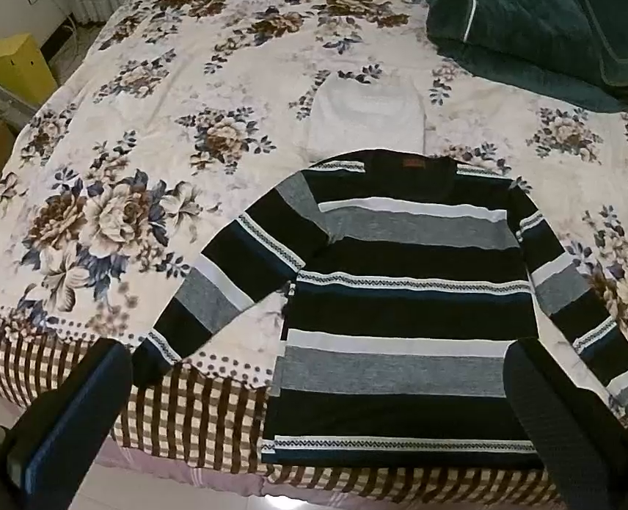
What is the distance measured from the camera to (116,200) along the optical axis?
2.726 ft

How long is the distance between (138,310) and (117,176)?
0.314 metres

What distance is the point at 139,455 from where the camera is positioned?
2.118 feet

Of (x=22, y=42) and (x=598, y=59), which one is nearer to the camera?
(x=598, y=59)

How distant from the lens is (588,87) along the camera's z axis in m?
0.905

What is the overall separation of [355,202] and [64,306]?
574mm

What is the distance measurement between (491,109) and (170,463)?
3.170 feet

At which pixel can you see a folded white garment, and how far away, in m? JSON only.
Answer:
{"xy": [368, 111], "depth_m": 0.904}

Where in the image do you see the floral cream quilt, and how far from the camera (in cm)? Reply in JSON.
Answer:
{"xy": [181, 93], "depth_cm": 97.1}

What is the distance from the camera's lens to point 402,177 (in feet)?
2.753

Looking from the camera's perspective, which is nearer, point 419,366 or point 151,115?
point 419,366

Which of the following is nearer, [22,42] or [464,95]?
[464,95]

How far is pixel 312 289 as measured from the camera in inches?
28.89

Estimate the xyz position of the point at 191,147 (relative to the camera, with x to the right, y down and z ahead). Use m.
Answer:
(-0.255, -0.221, 0.888)

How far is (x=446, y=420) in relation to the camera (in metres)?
0.629

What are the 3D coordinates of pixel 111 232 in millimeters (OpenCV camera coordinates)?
(-388, -35, 796)

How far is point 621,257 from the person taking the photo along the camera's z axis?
2.454ft

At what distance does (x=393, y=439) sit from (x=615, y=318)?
1.524 feet

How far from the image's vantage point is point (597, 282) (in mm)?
721
